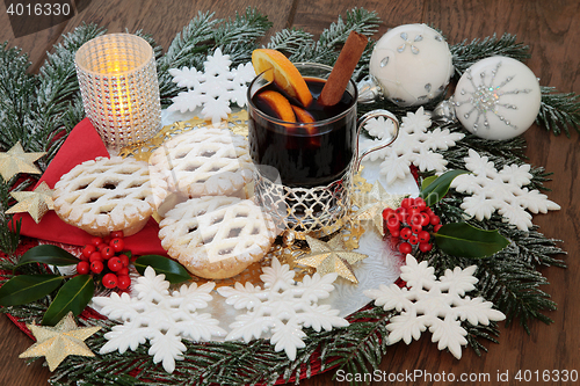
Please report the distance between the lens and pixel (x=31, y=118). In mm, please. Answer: about 713 millimeters
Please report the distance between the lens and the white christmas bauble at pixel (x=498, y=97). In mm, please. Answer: about 684 millimeters
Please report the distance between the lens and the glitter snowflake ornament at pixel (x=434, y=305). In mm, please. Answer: about 568 millimeters
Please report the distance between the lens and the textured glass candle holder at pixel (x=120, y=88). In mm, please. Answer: about 659 millimeters
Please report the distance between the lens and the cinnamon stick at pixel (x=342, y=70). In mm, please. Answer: about 564 millimeters
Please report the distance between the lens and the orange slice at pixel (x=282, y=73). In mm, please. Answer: about 577 millimeters
